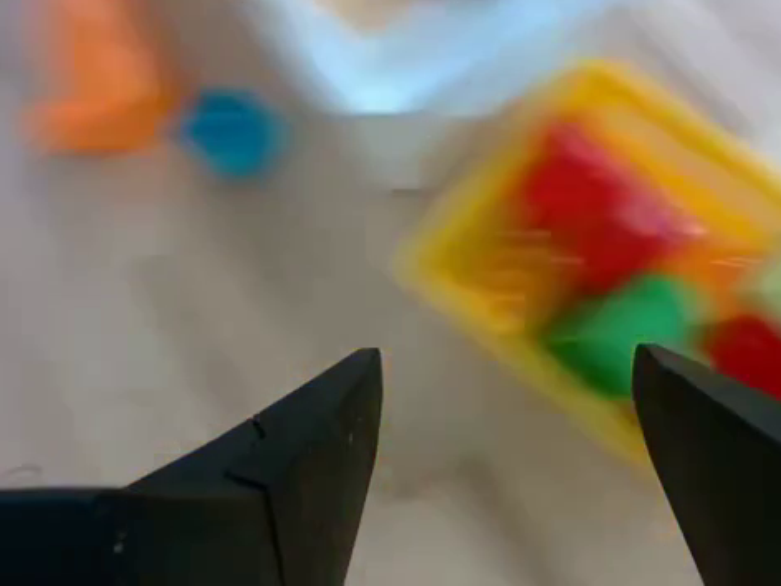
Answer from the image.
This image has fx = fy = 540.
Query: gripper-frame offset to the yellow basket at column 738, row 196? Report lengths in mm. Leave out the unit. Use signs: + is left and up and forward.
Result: [-96, 14, 116]
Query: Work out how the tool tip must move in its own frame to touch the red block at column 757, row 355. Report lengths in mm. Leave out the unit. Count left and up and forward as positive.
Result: [-90, -33, 71]
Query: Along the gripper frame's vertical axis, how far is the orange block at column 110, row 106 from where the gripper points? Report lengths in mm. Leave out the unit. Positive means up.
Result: 47
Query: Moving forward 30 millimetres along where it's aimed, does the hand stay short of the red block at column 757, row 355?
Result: Yep.
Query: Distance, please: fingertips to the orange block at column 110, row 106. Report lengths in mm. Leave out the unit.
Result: 227
